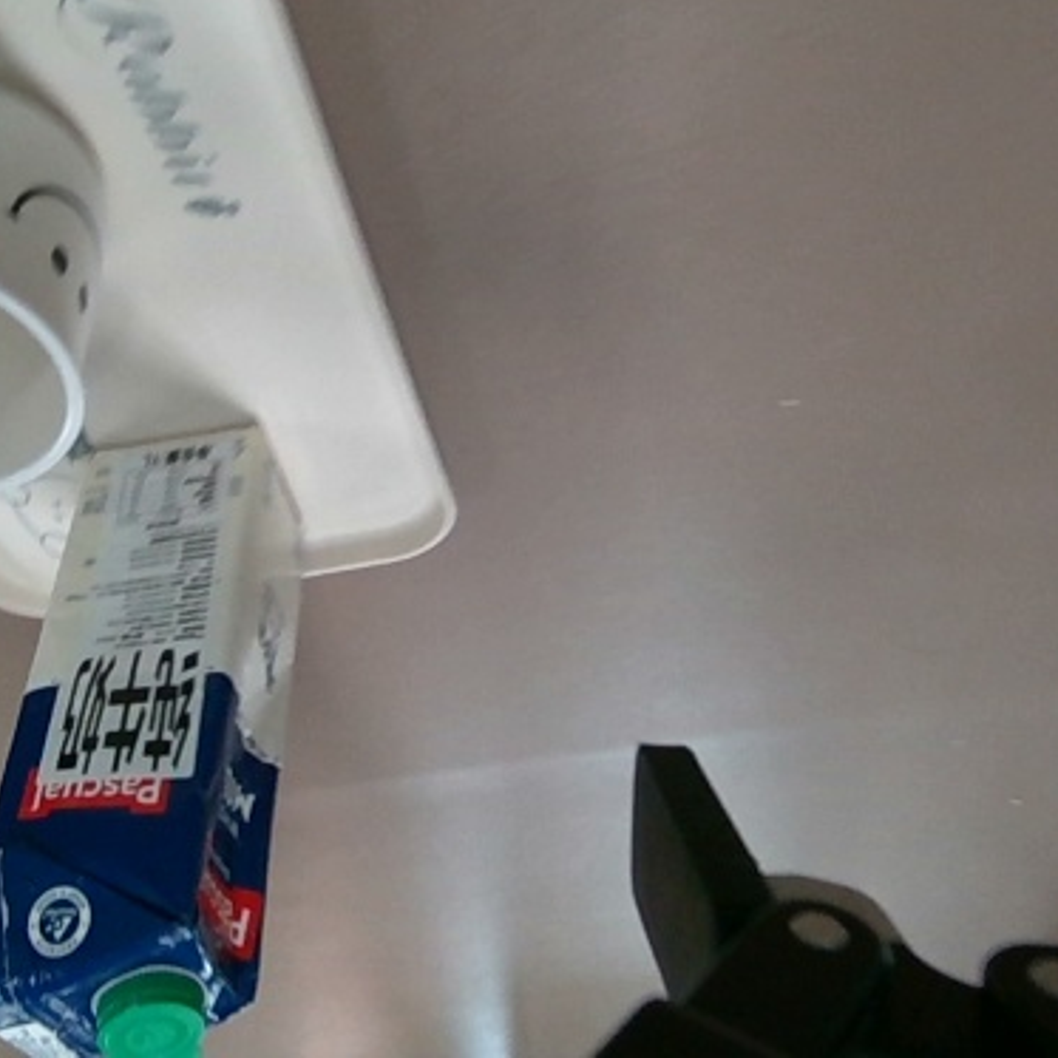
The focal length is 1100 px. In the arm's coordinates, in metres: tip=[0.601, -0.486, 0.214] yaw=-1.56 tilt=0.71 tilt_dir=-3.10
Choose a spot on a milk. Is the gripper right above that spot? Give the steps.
Milk: at (157, 750)
Spot straight below the gripper: (315, 55)
Offset right in the image ≈ -0.058 m
Offset up in the image ≈ -0.164 m
Image right, in the arm's axes = (cos(yaw), sin(yaw)) = (cos(-1.56), sin(-1.56)) = (0.011, -1.000)
Image up, in the arm's axes = (-sin(yaw), cos(yaw)) = (1.000, 0.011)
Move = offset right * image right + offset up * image up = -0.058 * (0.011, -1.000) + (-0.164) * (1.000, 0.011) = (-0.165, 0.056) m
New position = tip + move = (0.601, -0.486) + (-0.165, 0.056) = (0.436, -0.430) m
Length of the move = sqrt((-0.165)^2 + 0.056^2) = 0.174 m
Lined up (within 0.02 m)? 0.174 >= 0.02, so no
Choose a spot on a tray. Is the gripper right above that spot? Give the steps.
Tray: at (285, 265)
Spot straight below the gripper: (315, 55)
Offset right in the image ≈ -0.014 m
Offset up in the image ≈ -0.077 m
Image right, in the arm's axes = (cos(yaw), sin(yaw)) = (cos(-1.56), sin(-1.56)) = (0.011, -1.000)
Image up, in the arm's axes = (-sin(yaw), cos(yaw)) = (1.000, 0.011)
Move = offset right * image right + offset up * image up = -0.014 * (0.011, -1.000) + (-0.077) * (1.000, 0.011) = (-0.077, 0.013) m
New position = tip + move = (0.601, -0.486) + (-0.077, 0.013) = (0.524, -0.473) m
Length of the move = sqrt((-0.077)^2 + 0.013^2) = 0.078 m
Lined up (within 0.02 m)? 0.078 >= 0.02, so no
